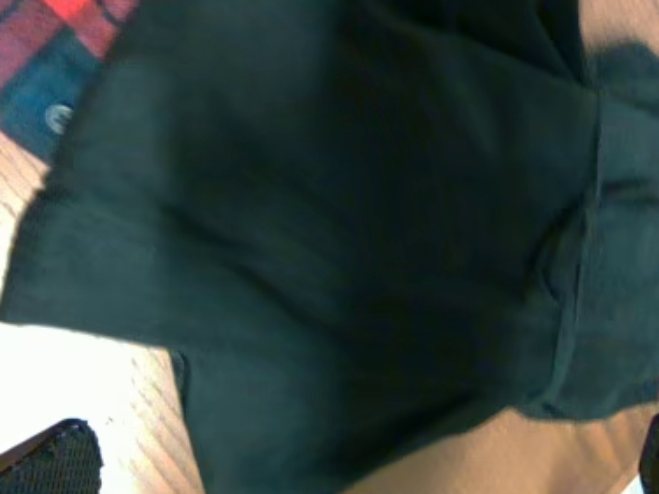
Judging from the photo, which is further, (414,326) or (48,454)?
(414,326)

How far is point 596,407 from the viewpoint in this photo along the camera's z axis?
291 mm

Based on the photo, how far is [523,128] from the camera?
0.251 metres

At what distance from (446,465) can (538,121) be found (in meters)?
0.189

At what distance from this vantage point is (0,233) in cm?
23.9

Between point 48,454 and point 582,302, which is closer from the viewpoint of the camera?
point 48,454

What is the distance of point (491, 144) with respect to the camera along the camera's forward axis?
0.826 ft

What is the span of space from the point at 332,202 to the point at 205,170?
5.4 cm

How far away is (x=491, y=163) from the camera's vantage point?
0.252 meters

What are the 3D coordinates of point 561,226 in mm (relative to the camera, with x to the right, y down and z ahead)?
(106, -9, 254)

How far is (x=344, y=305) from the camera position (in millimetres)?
247

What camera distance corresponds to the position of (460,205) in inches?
9.91

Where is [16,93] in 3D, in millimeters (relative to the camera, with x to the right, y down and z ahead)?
(-115, -57, 214)

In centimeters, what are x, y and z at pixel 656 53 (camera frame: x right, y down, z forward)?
(19.6, -11.6, 32.8)

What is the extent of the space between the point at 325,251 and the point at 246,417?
0.080m

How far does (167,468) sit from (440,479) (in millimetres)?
146

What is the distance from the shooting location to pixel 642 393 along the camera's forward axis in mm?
306

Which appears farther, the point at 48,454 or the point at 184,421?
the point at 184,421

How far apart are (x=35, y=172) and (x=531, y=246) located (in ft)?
0.711

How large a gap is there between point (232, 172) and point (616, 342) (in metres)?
0.206

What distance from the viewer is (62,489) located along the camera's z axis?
88mm
